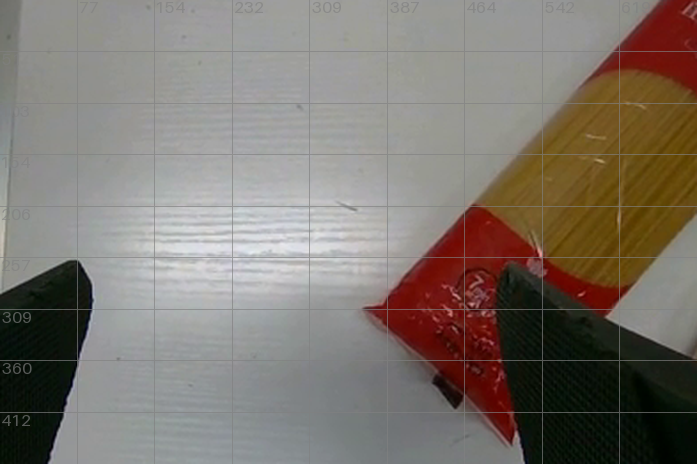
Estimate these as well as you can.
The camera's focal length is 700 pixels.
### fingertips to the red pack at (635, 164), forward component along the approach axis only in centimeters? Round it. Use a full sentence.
Along where the gripper points, the separation between its tips and the red pack at (635, 164) is 14 cm.

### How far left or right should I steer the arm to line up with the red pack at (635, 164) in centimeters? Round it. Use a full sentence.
The horizontal offset in the image from the tool tip to the red pack at (635, 164) is 16 cm to the right.

